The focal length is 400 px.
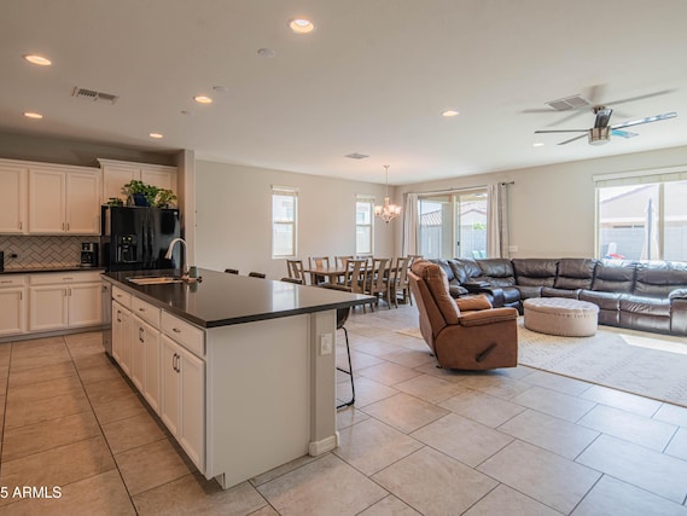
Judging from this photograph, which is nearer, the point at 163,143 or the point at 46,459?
the point at 46,459

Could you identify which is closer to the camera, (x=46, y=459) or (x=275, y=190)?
(x=46, y=459)

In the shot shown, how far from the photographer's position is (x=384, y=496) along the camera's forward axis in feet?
6.56

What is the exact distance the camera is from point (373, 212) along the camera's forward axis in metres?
9.99

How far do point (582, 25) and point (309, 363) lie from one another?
279cm

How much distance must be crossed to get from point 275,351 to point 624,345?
14.9 feet

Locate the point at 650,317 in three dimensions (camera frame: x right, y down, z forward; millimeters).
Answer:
(4214, 812, 5300)

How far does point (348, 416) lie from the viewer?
2906 mm

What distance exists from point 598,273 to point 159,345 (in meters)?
6.57

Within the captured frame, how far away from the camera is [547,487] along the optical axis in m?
2.03

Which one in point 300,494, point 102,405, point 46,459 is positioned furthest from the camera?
point 102,405

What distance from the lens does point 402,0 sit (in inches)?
91.7

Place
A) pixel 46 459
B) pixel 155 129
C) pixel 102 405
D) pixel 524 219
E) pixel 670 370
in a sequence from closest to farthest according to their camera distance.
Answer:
pixel 46 459 < pixel 102 405 < pixel 670 370 < pixel 155 129 < pixel 524 219

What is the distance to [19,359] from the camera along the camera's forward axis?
4.42 meters

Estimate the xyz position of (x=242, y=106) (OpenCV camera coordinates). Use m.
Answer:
(-1.06, -1.60, 4.27)

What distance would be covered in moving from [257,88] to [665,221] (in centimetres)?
647

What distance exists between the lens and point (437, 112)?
4390mm

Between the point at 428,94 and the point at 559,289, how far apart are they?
450 cm

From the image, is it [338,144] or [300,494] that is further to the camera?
[338,144]

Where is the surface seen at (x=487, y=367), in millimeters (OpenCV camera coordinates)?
(1348, 1028, 3681)

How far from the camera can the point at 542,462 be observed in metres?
2.26

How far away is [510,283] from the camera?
726 cm

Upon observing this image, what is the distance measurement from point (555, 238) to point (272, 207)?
5.56 m
